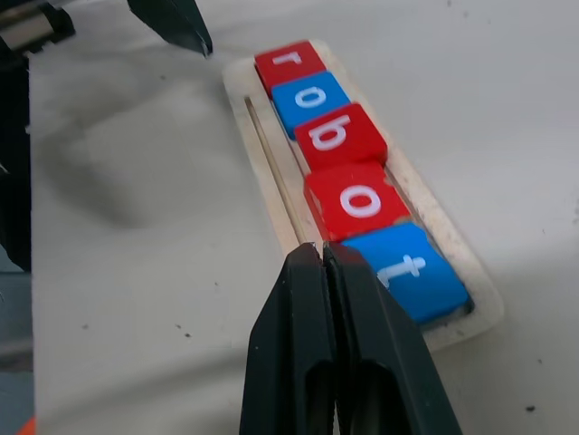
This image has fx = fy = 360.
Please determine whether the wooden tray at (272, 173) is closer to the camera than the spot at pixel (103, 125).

yes

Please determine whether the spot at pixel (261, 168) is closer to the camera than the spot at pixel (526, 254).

no

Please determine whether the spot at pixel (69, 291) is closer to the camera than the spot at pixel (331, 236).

no

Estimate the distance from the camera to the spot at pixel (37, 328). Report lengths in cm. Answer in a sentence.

The spot at pixel (37, 328) appears at a camera distance of 13.6 cm.

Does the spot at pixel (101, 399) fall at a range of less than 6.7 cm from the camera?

no

